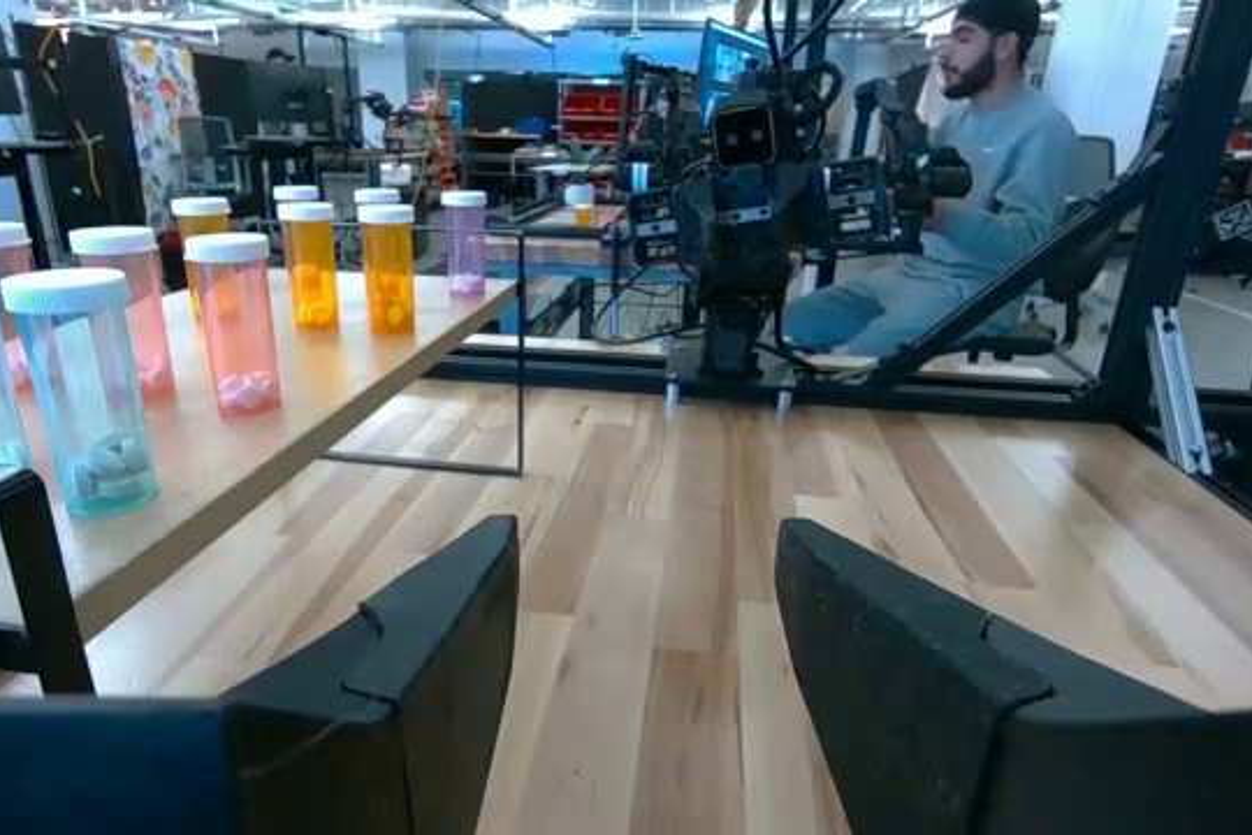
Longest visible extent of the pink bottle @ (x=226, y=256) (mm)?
63

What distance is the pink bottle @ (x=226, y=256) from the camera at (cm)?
25.5

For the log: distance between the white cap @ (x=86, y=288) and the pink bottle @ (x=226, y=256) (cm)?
6.6

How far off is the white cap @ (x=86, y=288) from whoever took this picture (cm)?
19.3

